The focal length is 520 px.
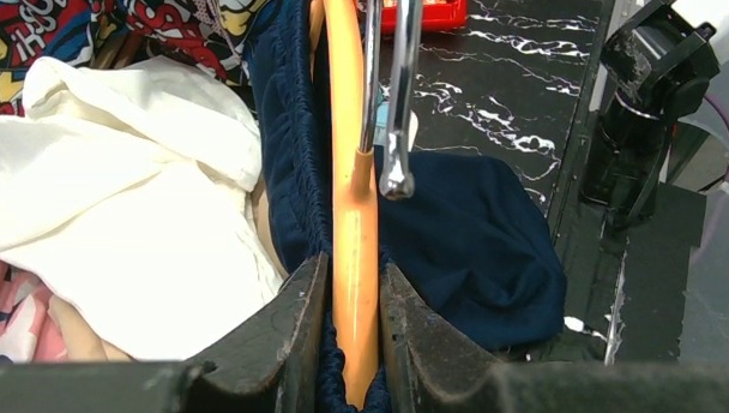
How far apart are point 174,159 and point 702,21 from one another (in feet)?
1.539

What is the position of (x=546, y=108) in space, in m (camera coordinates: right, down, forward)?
(0.205, -0.111, 0.586)

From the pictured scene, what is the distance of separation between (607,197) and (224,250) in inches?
14.37

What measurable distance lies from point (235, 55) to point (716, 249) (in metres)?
0.529

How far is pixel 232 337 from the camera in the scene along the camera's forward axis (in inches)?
3.46

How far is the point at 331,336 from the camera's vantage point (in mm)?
117

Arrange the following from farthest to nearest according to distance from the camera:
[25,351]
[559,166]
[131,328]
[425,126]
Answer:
[425,126] > [559,166] > [25,351] > [131,328]

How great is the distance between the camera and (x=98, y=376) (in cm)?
3.3

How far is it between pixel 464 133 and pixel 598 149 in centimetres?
13.8

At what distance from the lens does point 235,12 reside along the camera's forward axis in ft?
1.647

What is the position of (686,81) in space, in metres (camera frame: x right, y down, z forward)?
(0.269, -0.105, 0.431)

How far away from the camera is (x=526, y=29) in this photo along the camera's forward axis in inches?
26.11

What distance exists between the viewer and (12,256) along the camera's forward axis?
0.443 metres

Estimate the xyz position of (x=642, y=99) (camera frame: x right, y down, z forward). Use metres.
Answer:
(0.242, -0.094, 0.450)

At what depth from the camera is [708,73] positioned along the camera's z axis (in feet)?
1.437

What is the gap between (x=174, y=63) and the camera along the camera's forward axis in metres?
0.627

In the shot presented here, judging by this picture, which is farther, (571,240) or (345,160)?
(571,240)

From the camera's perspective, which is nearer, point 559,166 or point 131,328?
point 131,328

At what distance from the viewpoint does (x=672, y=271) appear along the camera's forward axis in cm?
46.9

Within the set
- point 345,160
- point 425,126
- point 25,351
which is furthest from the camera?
point 425,126

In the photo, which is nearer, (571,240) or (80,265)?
(80,265)

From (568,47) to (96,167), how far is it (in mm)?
549

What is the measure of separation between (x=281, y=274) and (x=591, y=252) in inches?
11.33
